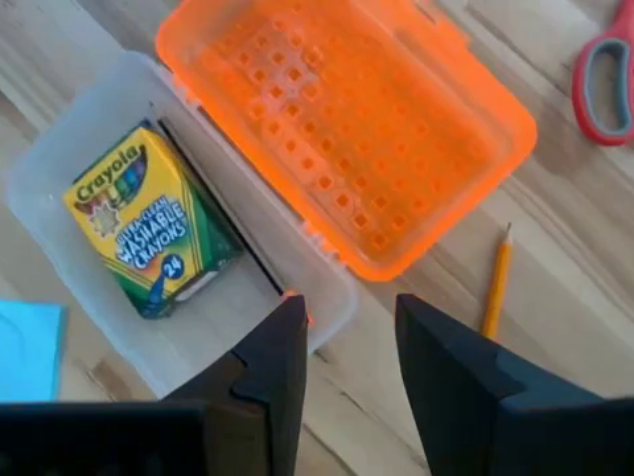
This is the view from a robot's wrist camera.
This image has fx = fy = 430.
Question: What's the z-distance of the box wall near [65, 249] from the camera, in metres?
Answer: Approx. 0.283 metres.

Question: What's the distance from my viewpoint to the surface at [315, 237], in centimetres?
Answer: Approx. 24.7 centimetres.

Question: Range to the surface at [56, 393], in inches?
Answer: Approx. 11.3 inches.

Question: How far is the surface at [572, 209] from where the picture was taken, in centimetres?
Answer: Approx. 26.3 centimetres.

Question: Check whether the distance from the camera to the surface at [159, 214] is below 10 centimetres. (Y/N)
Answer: N.

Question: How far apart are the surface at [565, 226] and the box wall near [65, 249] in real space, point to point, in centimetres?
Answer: Approx. 32.2 centimetres.

